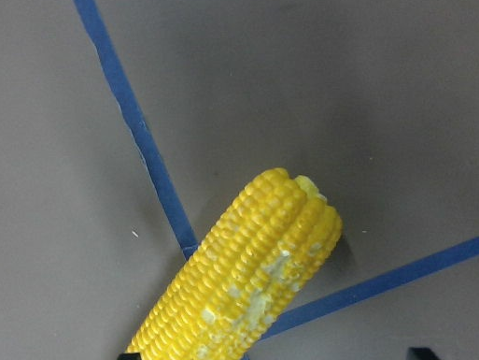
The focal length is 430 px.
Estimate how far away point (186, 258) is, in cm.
23.8
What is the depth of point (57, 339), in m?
0.246
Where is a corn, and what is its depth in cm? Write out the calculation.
Location: (277, 231)
Opposite edges: (183, 267), (261, 333)
Size in pixels = √((261 − 183)² + (333 − 267)²) = 102 px
Physical size ≈ 4.8 cm
Distance from the camera = focal length × physical size ÷ size in pixels = 430 × 4.8 ÷ 102 = 20.2 cm
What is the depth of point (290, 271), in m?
0.191
